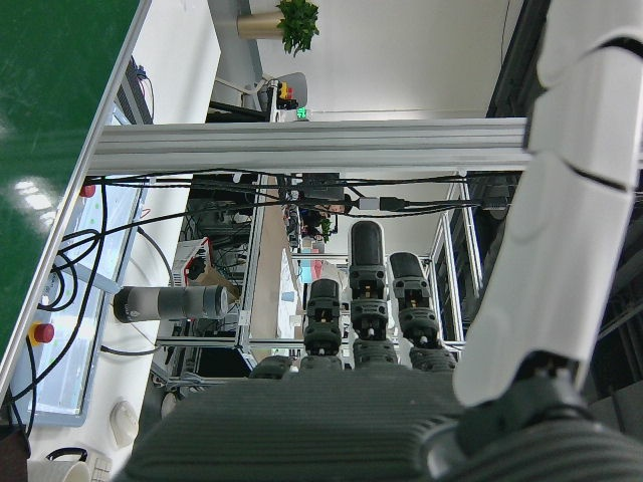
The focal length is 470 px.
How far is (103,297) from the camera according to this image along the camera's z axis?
0.907m

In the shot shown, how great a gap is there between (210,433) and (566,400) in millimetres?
67

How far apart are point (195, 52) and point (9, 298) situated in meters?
1.408

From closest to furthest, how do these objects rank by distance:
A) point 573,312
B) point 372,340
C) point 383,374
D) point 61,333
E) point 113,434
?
point 573,312
point 383,374
point 372,340
point 61,333
point 113,434

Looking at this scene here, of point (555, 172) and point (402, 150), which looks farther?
point (402, 150)

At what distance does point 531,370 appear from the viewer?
0.280ft

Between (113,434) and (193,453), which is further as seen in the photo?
(113,434)

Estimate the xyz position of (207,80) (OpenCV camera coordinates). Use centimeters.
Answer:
(-41.1, -58.4, 166.0)

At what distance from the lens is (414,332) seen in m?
0.223

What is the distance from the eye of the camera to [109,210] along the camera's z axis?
84.1cm

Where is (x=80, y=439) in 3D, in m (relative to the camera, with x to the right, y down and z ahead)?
(-0.448, 0.361, 0.860)

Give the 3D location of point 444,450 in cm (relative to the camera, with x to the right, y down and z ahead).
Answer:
(2.3, 3.9, 8.9)

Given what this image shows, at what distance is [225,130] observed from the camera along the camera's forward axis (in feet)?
1.898

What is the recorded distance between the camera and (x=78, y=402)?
0.817m

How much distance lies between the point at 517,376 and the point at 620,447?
0.061ft

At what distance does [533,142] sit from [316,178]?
0.621 metres

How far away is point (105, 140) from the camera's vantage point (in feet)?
1.914

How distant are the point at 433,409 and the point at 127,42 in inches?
19.39

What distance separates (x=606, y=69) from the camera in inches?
3.44

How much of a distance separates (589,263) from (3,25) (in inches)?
14.14

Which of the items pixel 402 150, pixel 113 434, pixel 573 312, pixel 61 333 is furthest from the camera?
pixel 113 434

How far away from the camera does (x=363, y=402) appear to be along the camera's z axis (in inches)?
4.06

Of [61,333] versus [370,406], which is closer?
[370,406]
